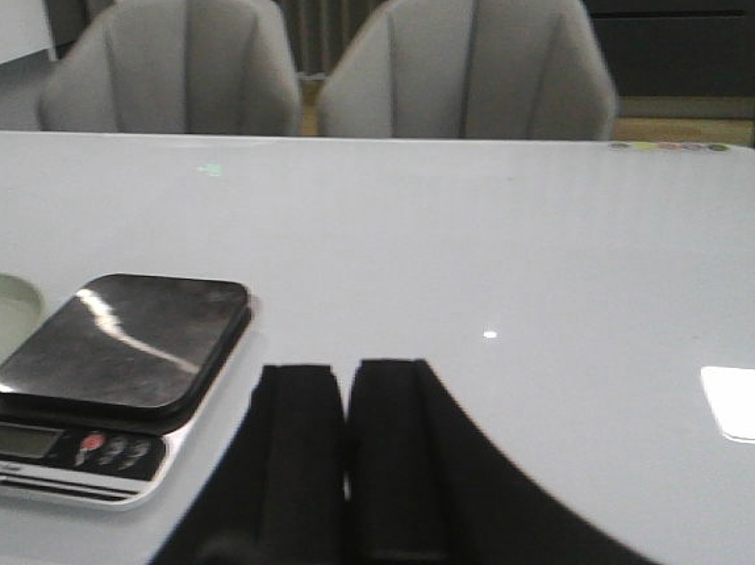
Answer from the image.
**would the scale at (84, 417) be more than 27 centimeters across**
no

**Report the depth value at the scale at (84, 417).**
It's 401 millimeters away.

